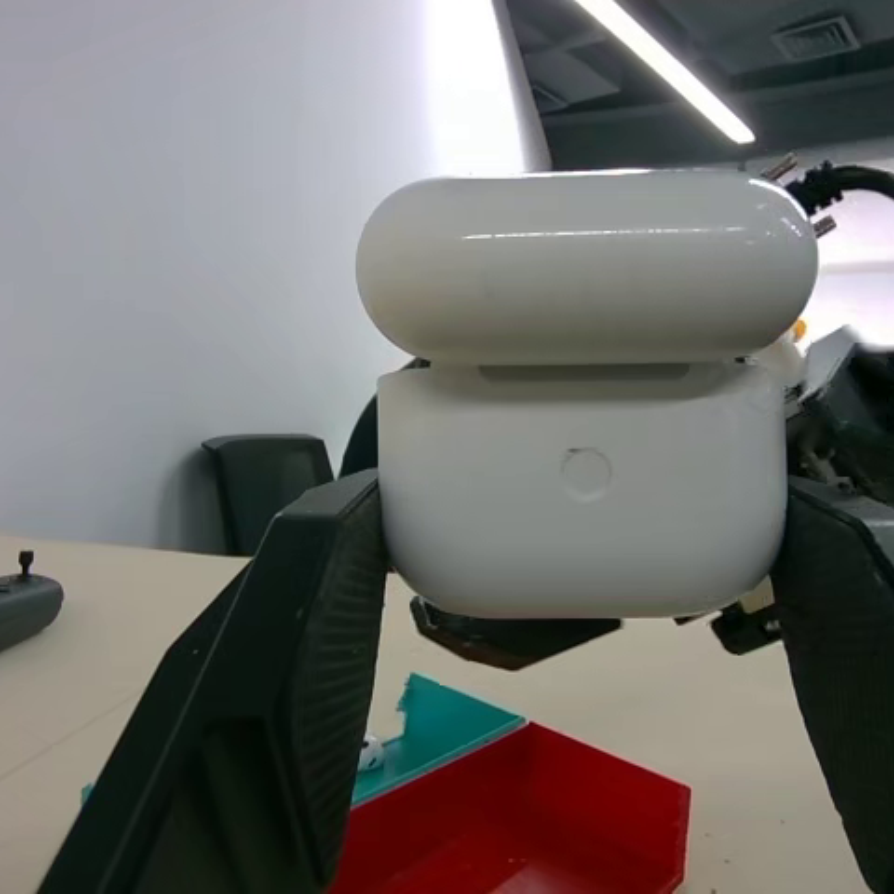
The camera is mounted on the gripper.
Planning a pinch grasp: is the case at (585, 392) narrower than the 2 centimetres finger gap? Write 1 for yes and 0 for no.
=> 0
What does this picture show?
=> A black robotic gripper holds a glossy white case with its lid slightly open above a pale table with red and teal containers, with a dark chair by the wall behind.
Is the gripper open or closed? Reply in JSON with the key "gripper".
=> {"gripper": "closed on an object"}
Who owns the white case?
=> Can't tell from the photo.
